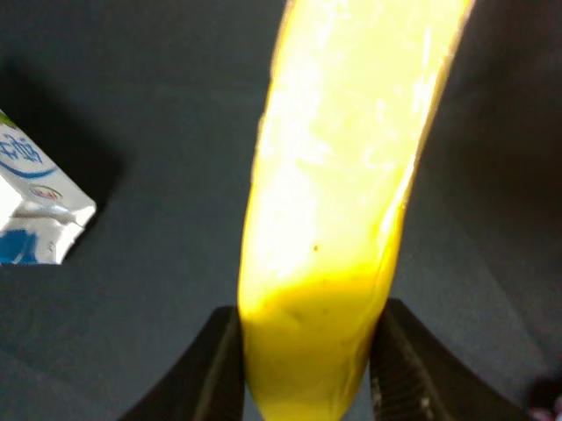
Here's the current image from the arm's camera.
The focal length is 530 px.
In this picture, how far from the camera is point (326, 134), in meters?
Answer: approx. 0.096 m
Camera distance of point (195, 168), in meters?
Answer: approx. 0.302 m
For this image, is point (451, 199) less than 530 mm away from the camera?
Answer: yep
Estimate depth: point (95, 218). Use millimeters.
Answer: approx. 314 mm
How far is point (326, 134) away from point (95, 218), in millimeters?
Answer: approx. 248 mm
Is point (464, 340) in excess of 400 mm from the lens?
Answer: nope
